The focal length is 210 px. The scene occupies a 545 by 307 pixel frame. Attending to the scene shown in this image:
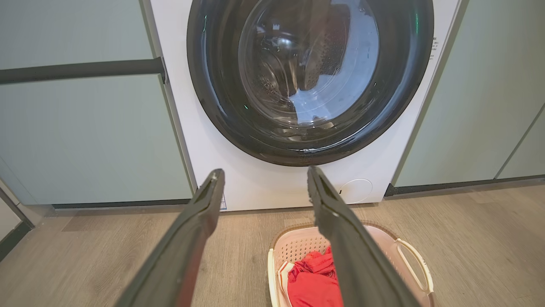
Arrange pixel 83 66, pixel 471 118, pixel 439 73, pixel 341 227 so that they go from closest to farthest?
pixel 341 227
pixel 83 66
pixel 439 73
pixel 471 118

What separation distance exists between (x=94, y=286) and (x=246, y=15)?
2.444 feet

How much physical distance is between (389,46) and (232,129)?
371 mm

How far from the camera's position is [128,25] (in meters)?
0.38

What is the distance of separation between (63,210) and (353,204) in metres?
1.05

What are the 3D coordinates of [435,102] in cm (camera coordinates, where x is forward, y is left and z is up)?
(52.3, -42.2, 11.4)

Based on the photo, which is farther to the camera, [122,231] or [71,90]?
[122,231]

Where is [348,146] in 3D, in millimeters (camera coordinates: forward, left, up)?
(515, -191, 0)

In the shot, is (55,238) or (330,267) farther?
(55,238)

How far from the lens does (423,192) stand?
0.78 meters

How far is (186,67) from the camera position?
41.9 centimetres

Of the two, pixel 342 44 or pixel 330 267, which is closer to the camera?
pixel 342 44

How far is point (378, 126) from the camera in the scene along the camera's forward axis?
48.8cm

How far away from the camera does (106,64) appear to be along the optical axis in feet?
1.36

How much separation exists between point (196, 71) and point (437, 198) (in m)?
0.91

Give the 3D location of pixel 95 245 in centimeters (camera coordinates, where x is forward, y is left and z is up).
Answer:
(61.2, 53.7, -30.2)

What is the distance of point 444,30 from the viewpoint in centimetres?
42.1

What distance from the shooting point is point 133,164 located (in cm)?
56.2

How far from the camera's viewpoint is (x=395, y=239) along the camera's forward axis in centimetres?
45.0

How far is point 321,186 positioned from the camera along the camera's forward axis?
0.09 metres

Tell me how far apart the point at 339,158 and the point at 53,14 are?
0.67m

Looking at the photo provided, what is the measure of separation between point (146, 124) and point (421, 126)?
0.71 meters

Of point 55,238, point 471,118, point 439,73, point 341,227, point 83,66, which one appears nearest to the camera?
point 341,227
